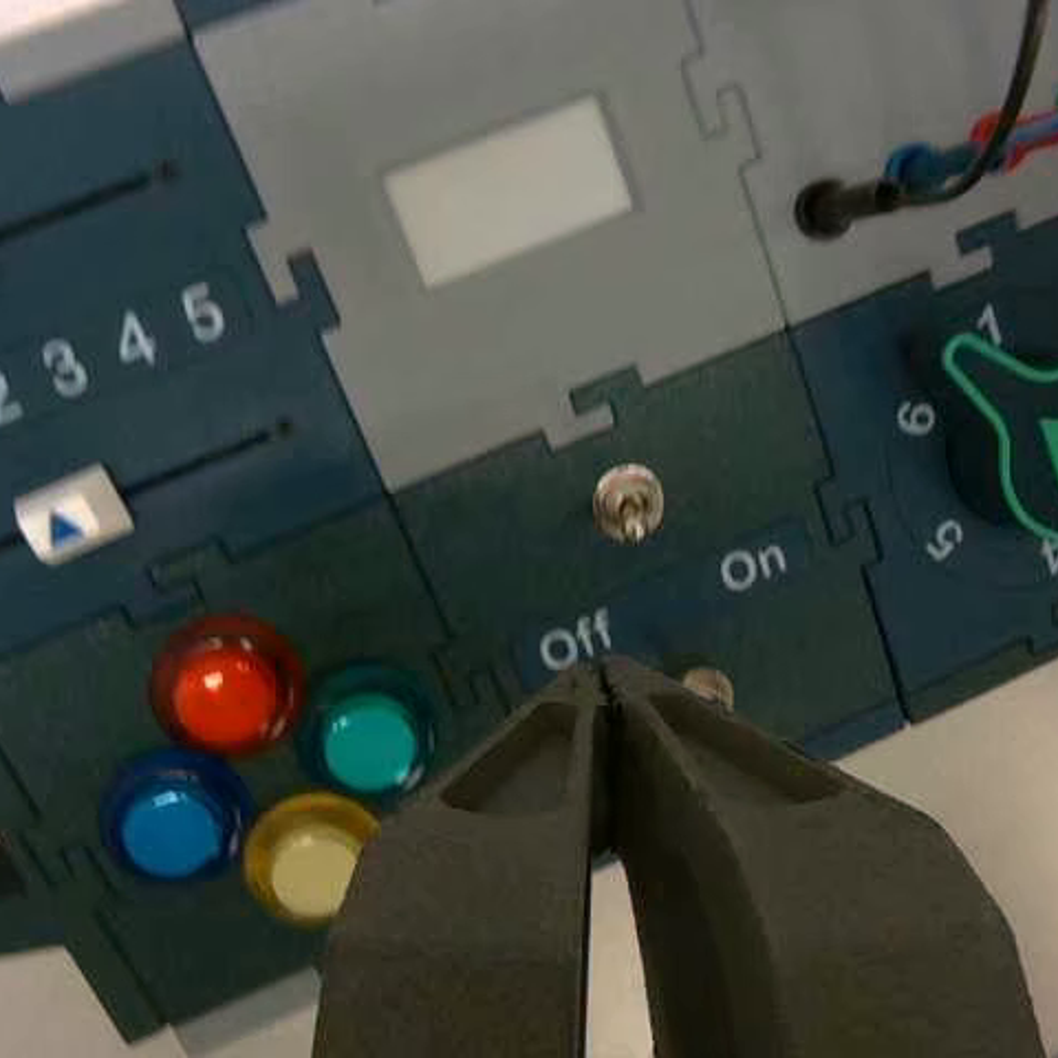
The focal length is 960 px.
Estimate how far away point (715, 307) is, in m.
0.217
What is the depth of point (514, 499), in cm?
21.8
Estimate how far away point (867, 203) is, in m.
0.193
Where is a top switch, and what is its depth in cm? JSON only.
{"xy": [624, 501], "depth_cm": 22.1}
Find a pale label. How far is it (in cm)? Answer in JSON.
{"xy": [510, 190], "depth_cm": 20.4}
